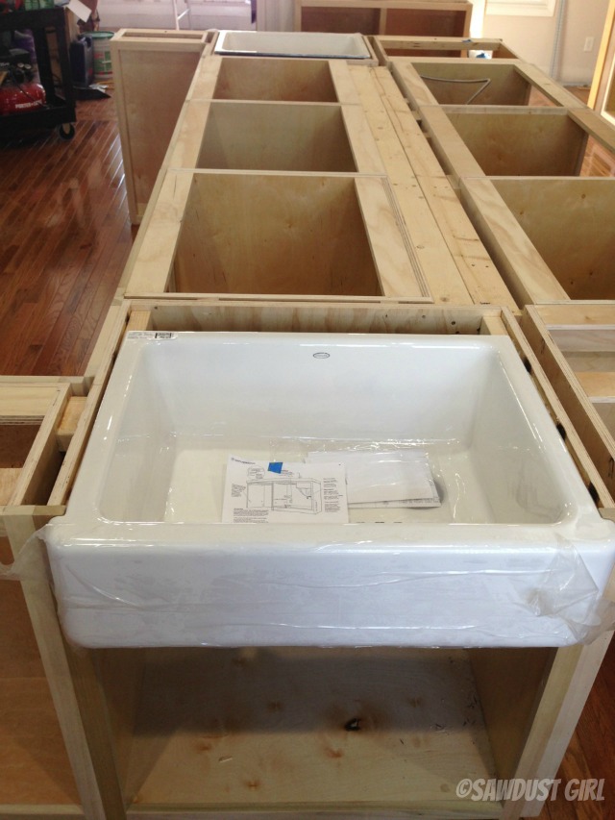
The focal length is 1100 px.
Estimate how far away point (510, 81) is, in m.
4.293
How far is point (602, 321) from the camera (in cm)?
259.2
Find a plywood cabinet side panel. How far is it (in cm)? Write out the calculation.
Position in the image: (149, 113)
Edge pixels: (134, 221), (159, 48)
Span in the image = sqrt((159 - 134)**2 + (221 - 48)**2) = 175 px
Real span ~ 70.5 cm
Depth = focal length * real span / span in the image = 1100 * 70.5 / 175 = 443.1 cm
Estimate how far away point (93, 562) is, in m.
2.137
